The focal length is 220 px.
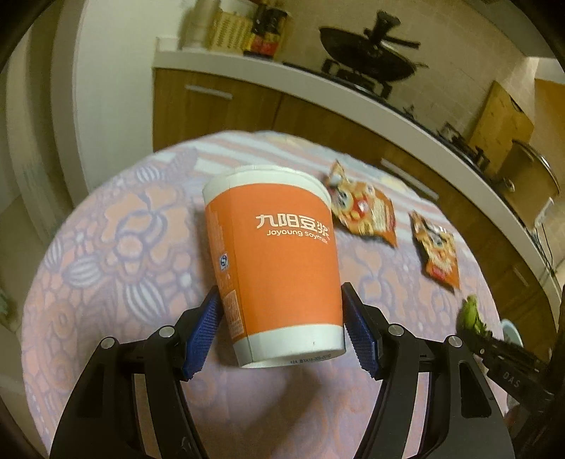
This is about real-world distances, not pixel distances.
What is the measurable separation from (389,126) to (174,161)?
346mm

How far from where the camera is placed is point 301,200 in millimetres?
113

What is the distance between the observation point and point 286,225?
4.08 inches

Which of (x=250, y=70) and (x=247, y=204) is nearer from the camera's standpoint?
(x=247, y=204)

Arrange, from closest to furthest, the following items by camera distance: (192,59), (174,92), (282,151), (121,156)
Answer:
(282,151) < (192,59) < (174,92) < (121,156)

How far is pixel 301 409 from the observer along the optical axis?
9.6 cm

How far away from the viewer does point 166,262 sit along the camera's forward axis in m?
0.131

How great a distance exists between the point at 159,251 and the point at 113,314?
0.183ft

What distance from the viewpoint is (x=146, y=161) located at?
185 millimetres

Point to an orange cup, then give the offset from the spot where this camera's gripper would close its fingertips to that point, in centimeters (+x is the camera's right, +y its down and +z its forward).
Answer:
(279, 268), offset (-0.1, -2.0, -3.7)

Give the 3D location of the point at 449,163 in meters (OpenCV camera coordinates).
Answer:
(0.313, -0.132, 0.300)

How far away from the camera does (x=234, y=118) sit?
43.1 cm

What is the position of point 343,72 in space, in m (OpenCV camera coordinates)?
(0.186, -0.494, 0.507)

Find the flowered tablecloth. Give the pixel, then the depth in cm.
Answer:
(117, 254), 12.0 cm

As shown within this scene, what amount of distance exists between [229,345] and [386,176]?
0.353 meters

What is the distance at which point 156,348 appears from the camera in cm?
6.2

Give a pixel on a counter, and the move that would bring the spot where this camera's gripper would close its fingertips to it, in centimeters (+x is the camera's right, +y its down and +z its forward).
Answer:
[345,99], offset (11.3, -27.2, 18.9)

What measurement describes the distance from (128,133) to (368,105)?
0.611 meters

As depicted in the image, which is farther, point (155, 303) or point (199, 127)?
point (199, 127)

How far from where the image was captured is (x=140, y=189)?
16.1 cm

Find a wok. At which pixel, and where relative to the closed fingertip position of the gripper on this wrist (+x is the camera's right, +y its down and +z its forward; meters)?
[367, 64], offset (0.226, -0.484, 0.278)
